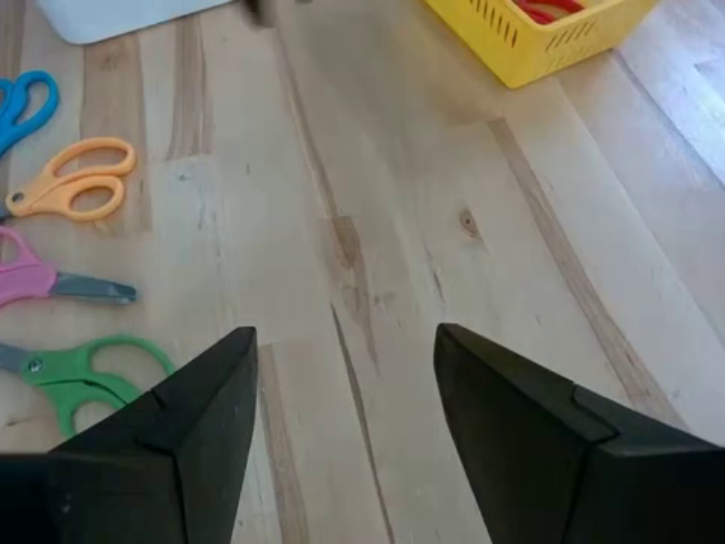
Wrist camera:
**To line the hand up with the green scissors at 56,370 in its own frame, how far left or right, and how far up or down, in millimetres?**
134 mm to the left, 74 mm down.

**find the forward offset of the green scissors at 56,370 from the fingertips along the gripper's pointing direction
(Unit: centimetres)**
10.9 cm.

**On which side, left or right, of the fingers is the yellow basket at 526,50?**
Right.

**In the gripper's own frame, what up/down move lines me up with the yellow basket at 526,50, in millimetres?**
74 mm up.

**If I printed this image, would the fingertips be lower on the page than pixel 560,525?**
No.

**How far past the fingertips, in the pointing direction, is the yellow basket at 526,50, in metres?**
0.209 m.

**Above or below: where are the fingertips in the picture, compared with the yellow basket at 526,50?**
Below.

